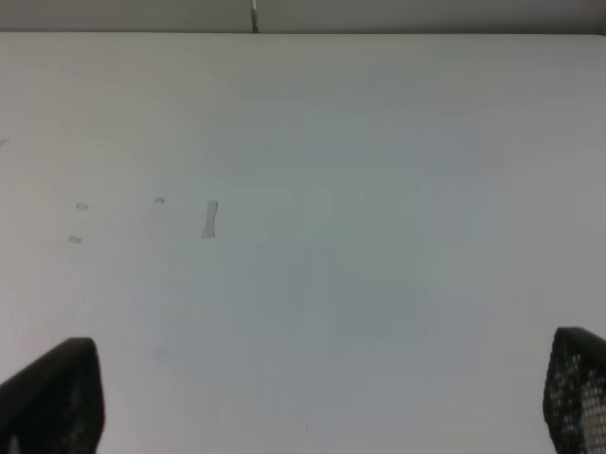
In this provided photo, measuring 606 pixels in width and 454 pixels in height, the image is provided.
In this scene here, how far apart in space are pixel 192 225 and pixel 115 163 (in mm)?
114

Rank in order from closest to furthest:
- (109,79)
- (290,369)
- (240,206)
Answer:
(290,369)
(240,206)
(109,79)

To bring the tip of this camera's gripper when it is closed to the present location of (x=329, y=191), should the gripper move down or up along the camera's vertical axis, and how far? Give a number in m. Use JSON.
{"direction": "up", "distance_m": 0.066}

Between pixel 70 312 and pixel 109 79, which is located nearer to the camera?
pixel 70 312

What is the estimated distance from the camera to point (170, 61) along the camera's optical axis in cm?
65.5

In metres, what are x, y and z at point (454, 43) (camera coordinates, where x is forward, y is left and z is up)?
(0.669, -0.177, 0.218)

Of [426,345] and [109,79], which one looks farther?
[109,79]

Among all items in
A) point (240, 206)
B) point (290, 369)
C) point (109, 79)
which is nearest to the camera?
point (290, 369)

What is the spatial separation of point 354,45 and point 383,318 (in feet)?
1.235

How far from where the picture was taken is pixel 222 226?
48.5 cm

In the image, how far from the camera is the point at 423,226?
0.480m

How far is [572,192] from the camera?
50.5 centimetres

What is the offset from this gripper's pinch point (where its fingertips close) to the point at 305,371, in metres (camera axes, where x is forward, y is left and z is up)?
(0.274, 0.002, -0.066)

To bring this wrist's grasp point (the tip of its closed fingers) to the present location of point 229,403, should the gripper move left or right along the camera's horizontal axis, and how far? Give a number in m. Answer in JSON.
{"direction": "left", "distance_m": 0.052}

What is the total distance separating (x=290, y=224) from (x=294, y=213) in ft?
0.046

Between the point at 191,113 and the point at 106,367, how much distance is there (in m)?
0.289

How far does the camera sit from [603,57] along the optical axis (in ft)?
2.120

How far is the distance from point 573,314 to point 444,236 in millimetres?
111

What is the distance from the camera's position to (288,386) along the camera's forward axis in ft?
1.267

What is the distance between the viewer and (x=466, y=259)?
0.456 metres

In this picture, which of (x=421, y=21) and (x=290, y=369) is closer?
(x=290, y=369)

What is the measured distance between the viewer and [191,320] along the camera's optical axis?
42.3cm

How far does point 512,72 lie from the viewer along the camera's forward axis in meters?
0.628

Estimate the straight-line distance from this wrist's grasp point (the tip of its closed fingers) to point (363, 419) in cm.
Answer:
26.9

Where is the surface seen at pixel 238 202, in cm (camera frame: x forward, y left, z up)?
(50.3, 5.6, 2.5)

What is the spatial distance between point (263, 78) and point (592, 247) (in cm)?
36.9

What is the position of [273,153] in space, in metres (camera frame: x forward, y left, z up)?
(0.546, 0.027, 0.074)
